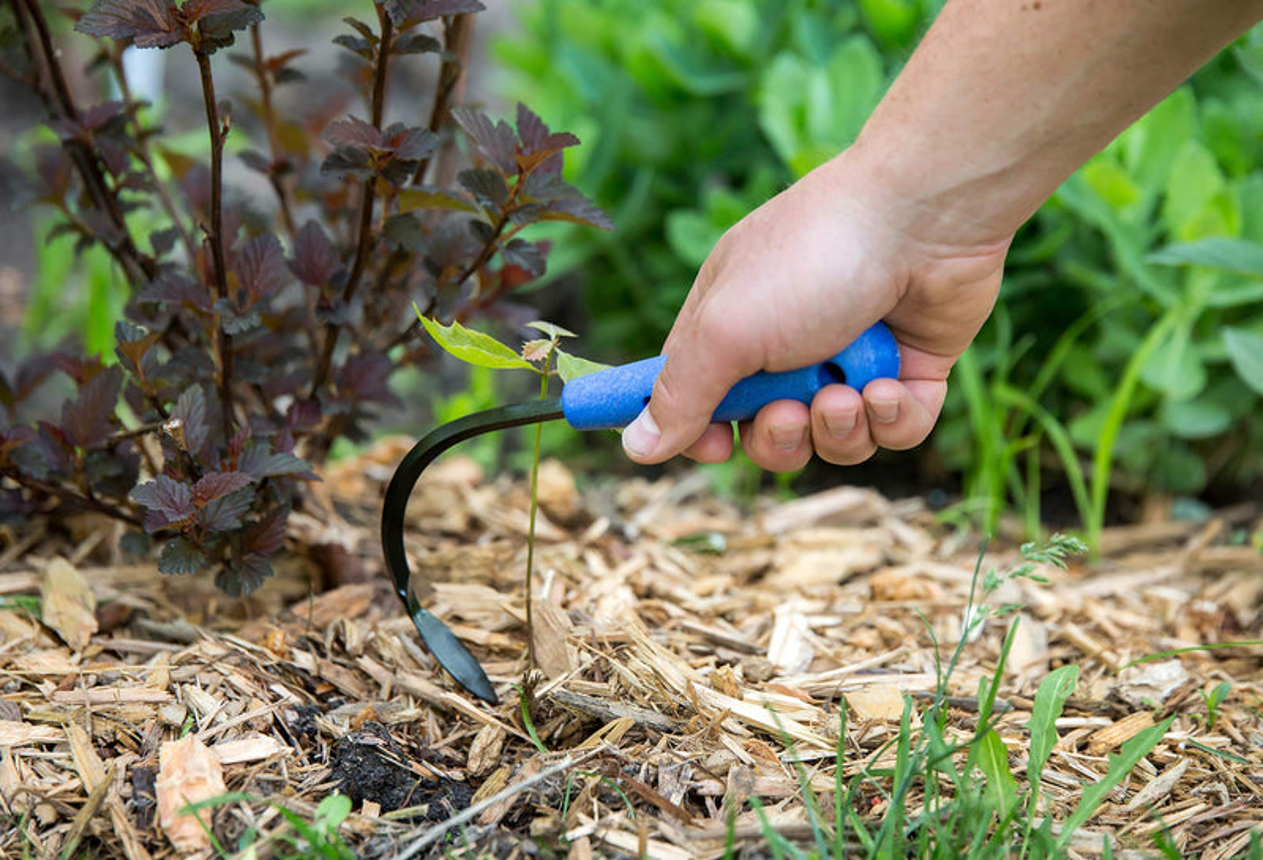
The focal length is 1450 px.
Prompt: What's the as-the-crow-flies distance from the curved steel blade @ (395, 530) to the garden hand tool @ (595, 412)? Reply in plain English.
Response: approx 0.107 metres

Prompt: From this vantage point, how far off is the blue foam handle @ (742, 398)? Reply in plain English.
Response: Approximately 0.508 metres.

Prompt: For this image, is the camera closer to pixel (46, 620) or not, when compared with the garden hand tool @ (595, 412)?
Response: no

